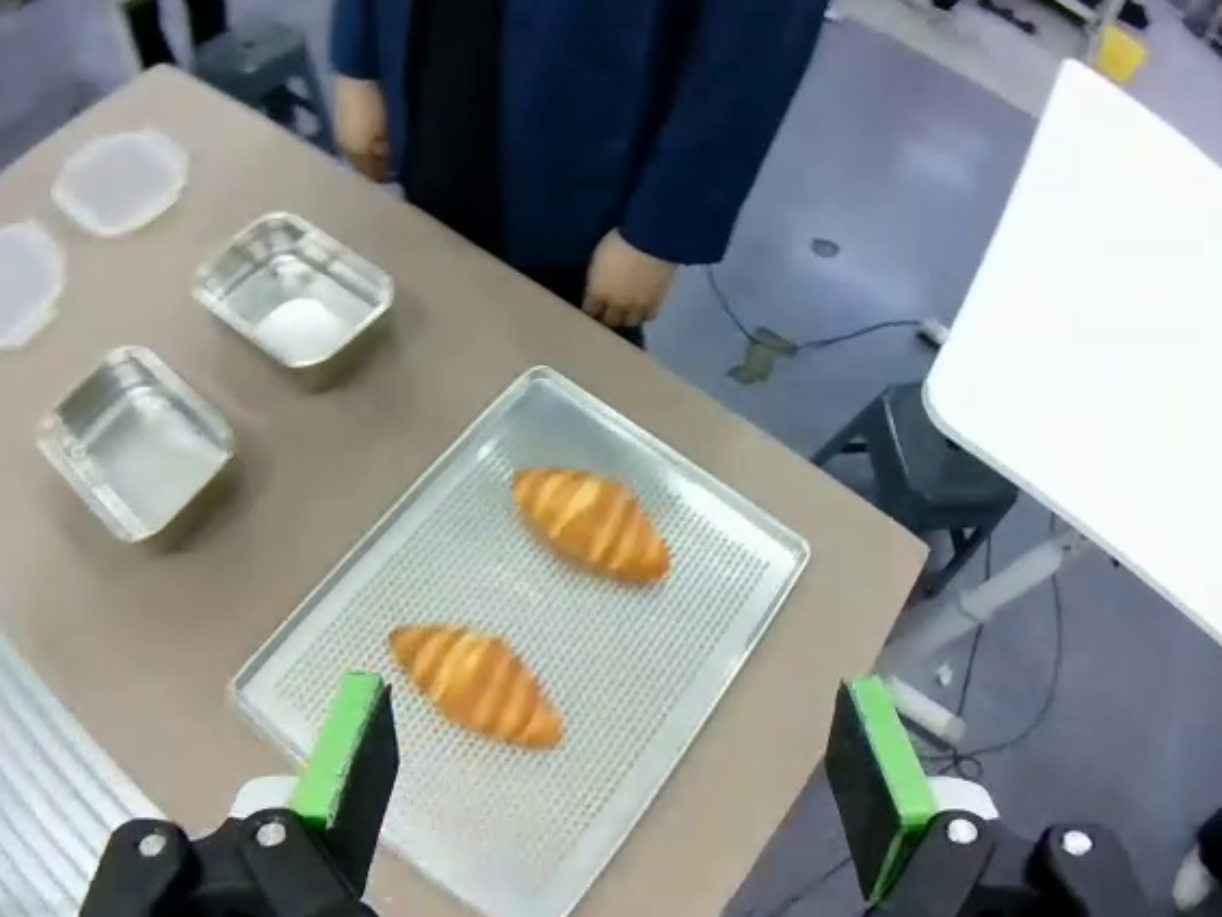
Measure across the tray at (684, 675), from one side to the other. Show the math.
Actual size ~ 31.1 cm
Opposite edges: (367, 532), (681, 755)
Size in the image = sqrt((681 - 367)**2 + (755 - 532)**2) = 385 px
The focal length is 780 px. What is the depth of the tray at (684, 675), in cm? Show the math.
Distance = focal length * actual size / size in the image = 780 * 31.1 / 385 = 63.0 cm
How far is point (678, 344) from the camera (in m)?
1.91
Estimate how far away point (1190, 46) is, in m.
3.90
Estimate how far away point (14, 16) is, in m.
2.41
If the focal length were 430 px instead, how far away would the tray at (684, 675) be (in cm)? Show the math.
Distance = focal length * actual size / size in the image = 430 * 31.1 / 385 = 34.7 cm
